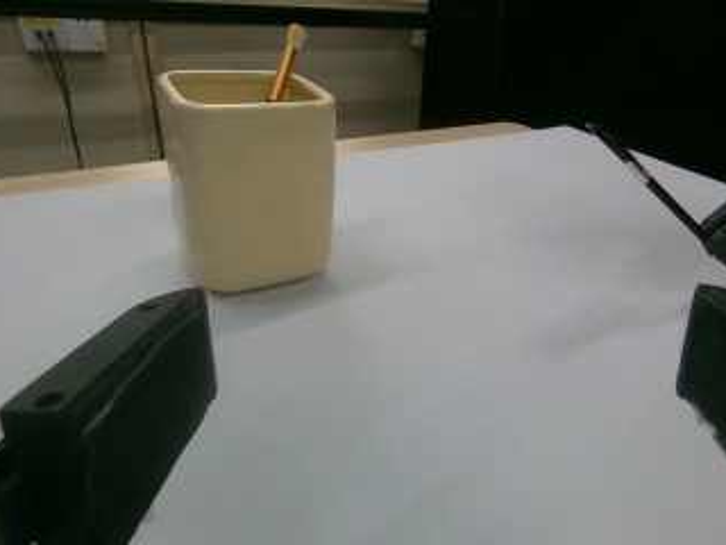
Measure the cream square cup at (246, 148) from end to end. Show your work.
True span ~ 13.3 cm
Opposite edges: (246, 71), (246, 289)
Span in pixels = 289 - 71 = 218 px
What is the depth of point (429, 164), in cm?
51.4
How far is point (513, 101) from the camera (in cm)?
149.2
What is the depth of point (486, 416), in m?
0.230
